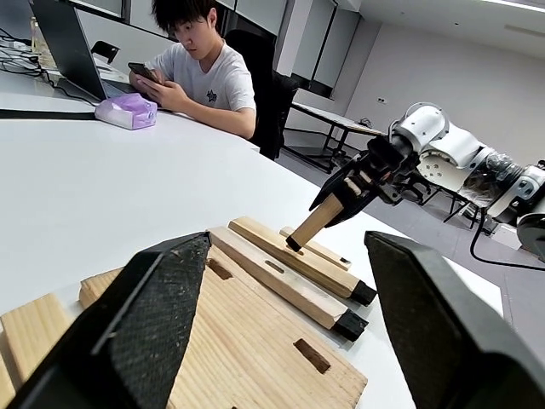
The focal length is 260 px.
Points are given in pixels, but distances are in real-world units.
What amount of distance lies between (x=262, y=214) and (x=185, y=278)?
414 mm

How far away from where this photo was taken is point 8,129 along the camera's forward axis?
0.45m

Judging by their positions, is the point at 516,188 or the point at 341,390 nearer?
the point at 341,390

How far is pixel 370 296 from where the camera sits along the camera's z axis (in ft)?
1.15

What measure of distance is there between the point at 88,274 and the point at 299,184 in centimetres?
53.3

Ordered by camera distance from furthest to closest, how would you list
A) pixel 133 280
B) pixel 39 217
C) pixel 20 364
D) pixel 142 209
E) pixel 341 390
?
pixel 142 209 → pixel 39 217 → pixel 341 390 → pixel 20 364 → pixel 133 280

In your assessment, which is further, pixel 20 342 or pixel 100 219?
pixel 100 219

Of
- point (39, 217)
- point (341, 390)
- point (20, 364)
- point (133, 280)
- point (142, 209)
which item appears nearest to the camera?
point (133, 280)

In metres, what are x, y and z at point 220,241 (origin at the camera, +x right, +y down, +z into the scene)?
(-0.081, 0.027, 0.346)

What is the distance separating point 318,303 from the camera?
0.30 metres

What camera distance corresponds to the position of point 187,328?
0.08 m

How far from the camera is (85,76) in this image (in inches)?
28.98

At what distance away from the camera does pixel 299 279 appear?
333mm

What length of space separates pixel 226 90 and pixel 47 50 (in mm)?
589

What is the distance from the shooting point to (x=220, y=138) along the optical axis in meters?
0.84

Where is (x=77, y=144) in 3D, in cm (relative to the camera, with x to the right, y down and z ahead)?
(-37.7, -14.3, 48.0)

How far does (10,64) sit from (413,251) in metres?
1.20

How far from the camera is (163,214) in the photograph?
0.39 metres

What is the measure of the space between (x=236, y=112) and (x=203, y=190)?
21.61 inches

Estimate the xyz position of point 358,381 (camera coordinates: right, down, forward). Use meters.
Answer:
(0.070, 0.143, 0.231)

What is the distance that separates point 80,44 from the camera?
66.2cm

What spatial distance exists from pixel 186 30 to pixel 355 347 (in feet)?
3.57
